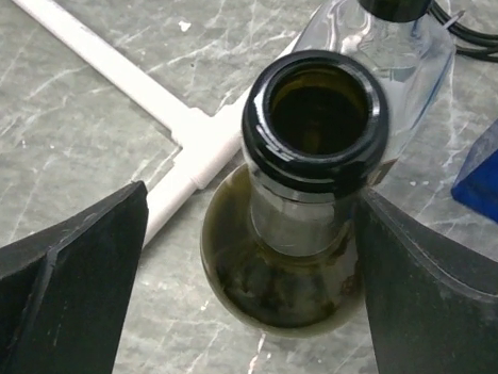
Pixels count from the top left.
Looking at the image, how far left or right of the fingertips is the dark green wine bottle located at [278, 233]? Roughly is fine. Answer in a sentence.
Relative to the jaws, the side-to-side position of the dark green wine bottle located at [278, 233] is 1 cm to the right.
